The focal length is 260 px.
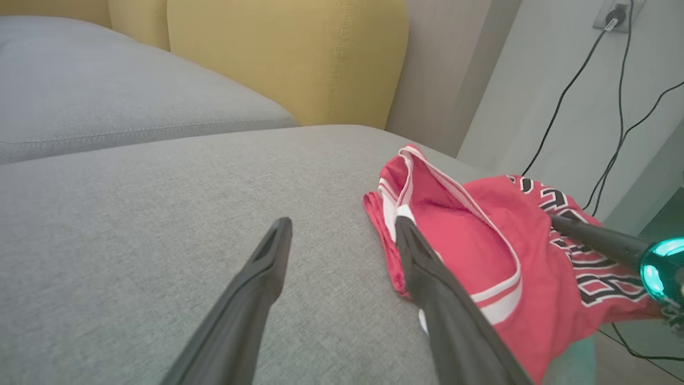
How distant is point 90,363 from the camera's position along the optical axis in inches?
4.10

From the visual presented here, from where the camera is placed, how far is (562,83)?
75.6cm

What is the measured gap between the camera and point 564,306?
0.173m

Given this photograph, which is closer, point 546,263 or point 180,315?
point 180,315

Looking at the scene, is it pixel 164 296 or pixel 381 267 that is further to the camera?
pixel 381 267

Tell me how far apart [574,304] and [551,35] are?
0.927 m

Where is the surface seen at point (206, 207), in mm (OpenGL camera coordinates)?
(-106, -2, -203)

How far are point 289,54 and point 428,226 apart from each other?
2.195 feet

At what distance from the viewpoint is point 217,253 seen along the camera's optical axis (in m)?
0.167

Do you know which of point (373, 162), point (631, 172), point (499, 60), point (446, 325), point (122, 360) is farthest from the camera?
point (499, 60)

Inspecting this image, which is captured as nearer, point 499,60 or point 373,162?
point 373,162

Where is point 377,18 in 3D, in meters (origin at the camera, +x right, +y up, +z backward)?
(0.088, 0.460, -0.635)

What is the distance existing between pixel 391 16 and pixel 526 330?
762 mm

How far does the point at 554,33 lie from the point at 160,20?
1647mm

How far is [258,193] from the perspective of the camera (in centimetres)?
23.4

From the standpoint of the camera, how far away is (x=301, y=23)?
2.132ft

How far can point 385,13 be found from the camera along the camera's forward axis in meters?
0.648

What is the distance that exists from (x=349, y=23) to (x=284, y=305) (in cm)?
65.3

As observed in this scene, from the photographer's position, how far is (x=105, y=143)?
393 mm

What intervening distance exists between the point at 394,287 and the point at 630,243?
7.17 inches

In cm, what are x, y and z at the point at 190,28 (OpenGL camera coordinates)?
(-63.2, 73.4, -106.0)

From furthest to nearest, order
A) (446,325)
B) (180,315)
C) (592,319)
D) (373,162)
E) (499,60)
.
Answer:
(499,60), (373,162), (592,319), (180,315), (446,325)

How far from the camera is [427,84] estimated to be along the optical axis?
794 millimetres
